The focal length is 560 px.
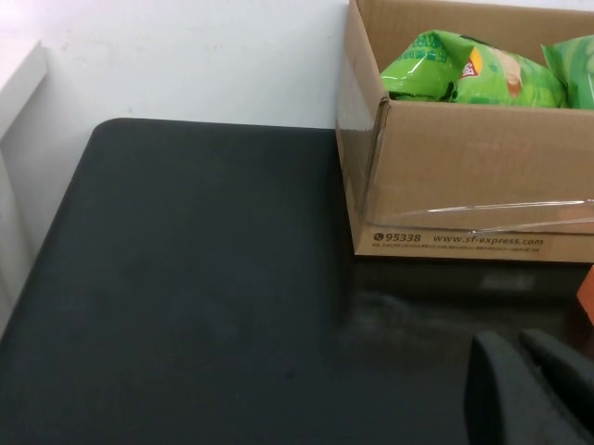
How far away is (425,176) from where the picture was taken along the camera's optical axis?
1.419ft

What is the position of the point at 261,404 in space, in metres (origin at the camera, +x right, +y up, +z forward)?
(-0.021, -0.117, 0.374)

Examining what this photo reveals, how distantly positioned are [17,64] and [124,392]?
1.178 feet

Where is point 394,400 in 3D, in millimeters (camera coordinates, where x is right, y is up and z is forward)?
(69, -117, 385)

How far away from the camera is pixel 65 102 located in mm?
645

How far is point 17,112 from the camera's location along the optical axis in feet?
1.79

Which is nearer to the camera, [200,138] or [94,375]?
[94,375]

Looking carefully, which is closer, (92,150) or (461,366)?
(461,366)

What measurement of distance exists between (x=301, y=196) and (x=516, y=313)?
8.81 inches

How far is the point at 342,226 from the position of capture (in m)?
0.53

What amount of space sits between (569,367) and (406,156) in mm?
337

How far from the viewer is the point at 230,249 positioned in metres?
0.49

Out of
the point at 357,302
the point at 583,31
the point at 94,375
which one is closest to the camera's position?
the point at 94,375

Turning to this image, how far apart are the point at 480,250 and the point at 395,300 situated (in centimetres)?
9.5

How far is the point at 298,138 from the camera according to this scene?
2.107ft

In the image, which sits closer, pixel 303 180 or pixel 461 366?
pixel 461 366

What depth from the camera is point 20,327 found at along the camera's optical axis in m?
0.41

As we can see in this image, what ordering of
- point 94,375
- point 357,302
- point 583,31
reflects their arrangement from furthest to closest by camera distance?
point 583,31 → point 357,302 → point 94,375

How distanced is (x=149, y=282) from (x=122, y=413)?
117 mm

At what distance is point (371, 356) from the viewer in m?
0.41

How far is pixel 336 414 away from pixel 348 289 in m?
0.12

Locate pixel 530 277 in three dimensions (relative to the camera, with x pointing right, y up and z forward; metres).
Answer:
(0.206, -0.042, 0.491)

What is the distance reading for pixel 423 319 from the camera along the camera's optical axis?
0.44m
